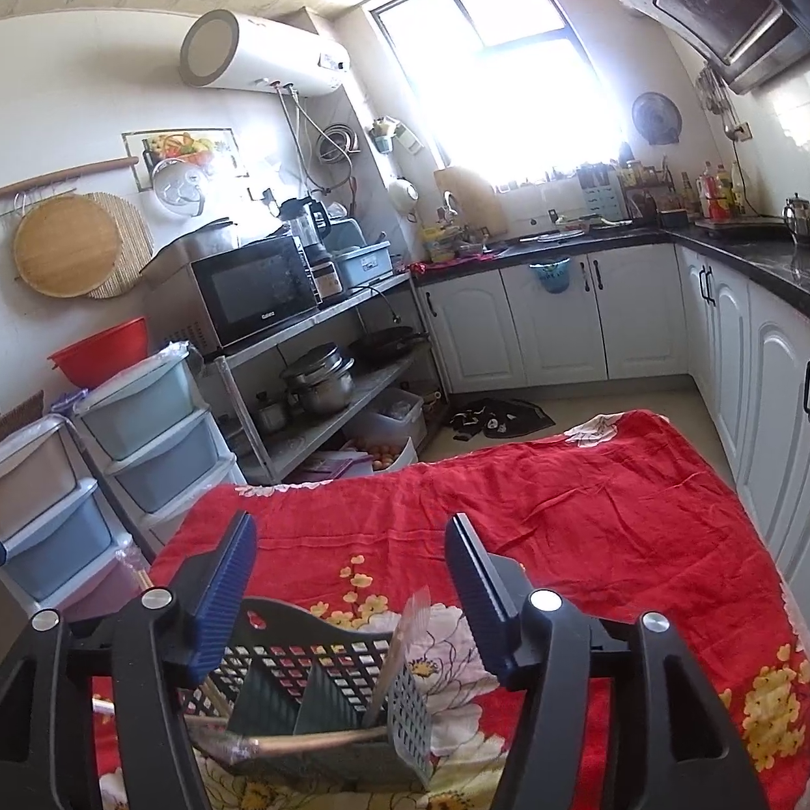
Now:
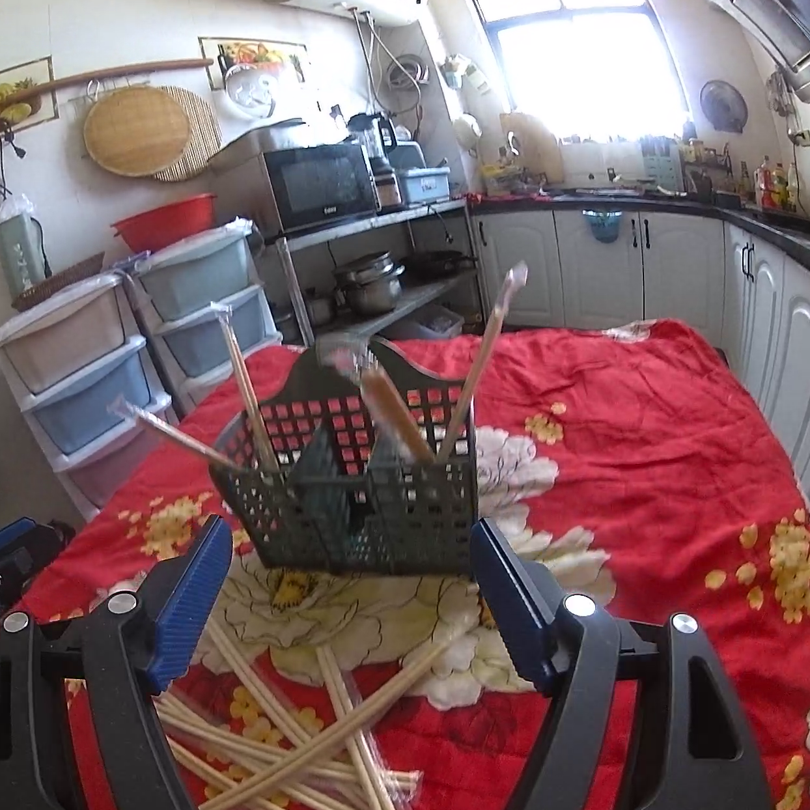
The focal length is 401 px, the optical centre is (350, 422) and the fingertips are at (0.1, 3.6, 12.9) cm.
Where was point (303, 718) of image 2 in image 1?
out of view
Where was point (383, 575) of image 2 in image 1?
[336, 789]
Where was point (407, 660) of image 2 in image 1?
out of view
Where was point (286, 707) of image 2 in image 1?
out of view
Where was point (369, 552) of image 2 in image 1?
[319, 771]
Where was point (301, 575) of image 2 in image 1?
[261, 786]
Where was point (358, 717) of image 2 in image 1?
out of view
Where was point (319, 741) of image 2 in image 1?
out of view
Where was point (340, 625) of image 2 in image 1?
out of view
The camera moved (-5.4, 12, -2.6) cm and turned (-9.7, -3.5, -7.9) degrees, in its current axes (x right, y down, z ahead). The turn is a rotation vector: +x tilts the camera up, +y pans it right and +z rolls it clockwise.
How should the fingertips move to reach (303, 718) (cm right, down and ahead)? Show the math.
Same point in image 1: out of view, so can't triangulate
Depth by eye ≈ 19.3 cm
Right of the camera ≈ -2.9 cm
Down from the camera ≈ 18.0 cm
Offset = (right, down, depth) - fingertips = (-2.9, 18.0, 19.3) - (0.1, 3.6, 12.9) = (-3.0, 14.4, 6.4) cm
Between the fingers? no
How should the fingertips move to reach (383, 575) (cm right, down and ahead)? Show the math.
Same point in image 1: (336, 789)
Lens distortion: too large to triangulate
Depth by eye ≈ 27.5 cm
Right of the camera ≈ 2.4 cm
Down from the camera ≈ 11.1 cm
Offset = (right, down, depth) - fingertips = (2.4, 11.1, 27.5) - (0.1, 3.6, 12.9) = (2.3, 7.5, 14.6) cm
Between the fingers? no
